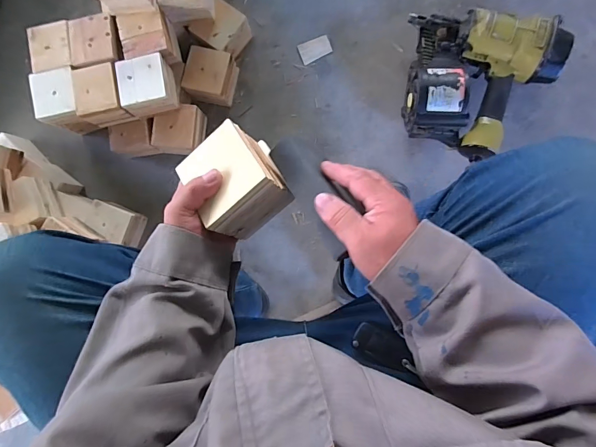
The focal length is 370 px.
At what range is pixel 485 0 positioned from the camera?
825 mm

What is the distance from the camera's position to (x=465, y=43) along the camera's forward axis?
745mm

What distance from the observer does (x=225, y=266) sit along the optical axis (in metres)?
0.421

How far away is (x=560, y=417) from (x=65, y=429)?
0.373m

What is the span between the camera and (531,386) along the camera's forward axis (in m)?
0.275

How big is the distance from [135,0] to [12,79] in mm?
543

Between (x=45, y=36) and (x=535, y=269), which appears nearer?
(x=535, y=269)

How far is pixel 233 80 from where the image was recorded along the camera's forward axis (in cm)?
84.7

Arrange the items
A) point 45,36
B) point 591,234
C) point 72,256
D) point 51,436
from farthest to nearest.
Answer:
point 45,36 > point 72,256 > point 591,234 > point 51,436

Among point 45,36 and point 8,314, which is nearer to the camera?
point 8,314

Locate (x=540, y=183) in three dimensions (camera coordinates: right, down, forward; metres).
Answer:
(0.245, -0.040, 0.375)

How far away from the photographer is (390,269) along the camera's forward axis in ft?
1.066

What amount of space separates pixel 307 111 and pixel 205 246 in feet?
1.784

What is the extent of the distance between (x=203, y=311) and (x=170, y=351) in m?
0.048

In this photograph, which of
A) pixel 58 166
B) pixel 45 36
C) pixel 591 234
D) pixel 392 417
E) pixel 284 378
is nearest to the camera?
pixel 392 417

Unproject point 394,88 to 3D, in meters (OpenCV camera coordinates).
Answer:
(0.220, -0.309, 0.839)

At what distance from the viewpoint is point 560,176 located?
0.367m

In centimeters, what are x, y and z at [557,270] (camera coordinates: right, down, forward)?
(24.8, 4.5, 35.5)

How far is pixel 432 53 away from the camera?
76.9cm

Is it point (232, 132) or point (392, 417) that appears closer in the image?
point (392, 417)

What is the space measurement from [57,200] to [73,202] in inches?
1.15

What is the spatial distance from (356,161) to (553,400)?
24.42 inches

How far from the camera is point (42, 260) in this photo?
39.3 cm
